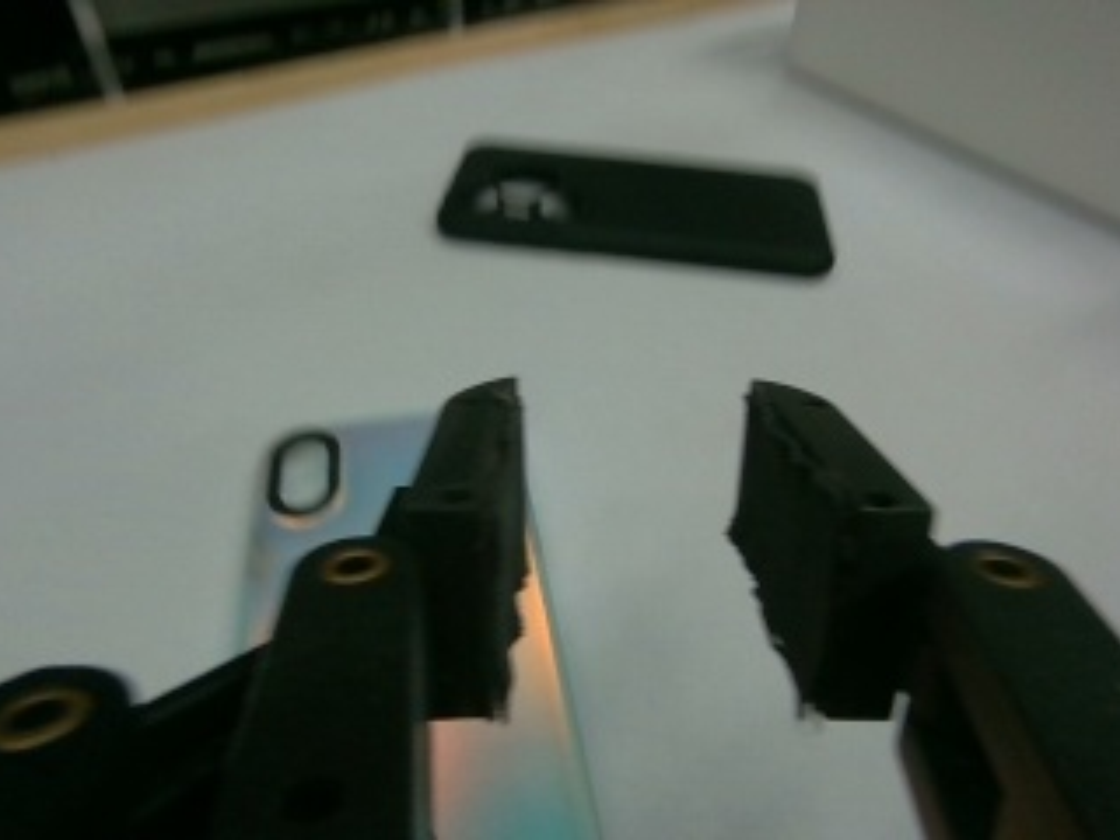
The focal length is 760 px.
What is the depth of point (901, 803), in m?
0.17
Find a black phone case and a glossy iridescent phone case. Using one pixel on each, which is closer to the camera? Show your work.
Black phone case: pixel (544, 201), depth ≈ 32.1 cm
Glossy iridescent phone case: pixel (509, 761), depth ≈ 16.9 cm
Compare the depths: 16.9 < 32.1
Closer: glossy iridescent phone case
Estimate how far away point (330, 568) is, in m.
0.07
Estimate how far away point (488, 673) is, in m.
0.08
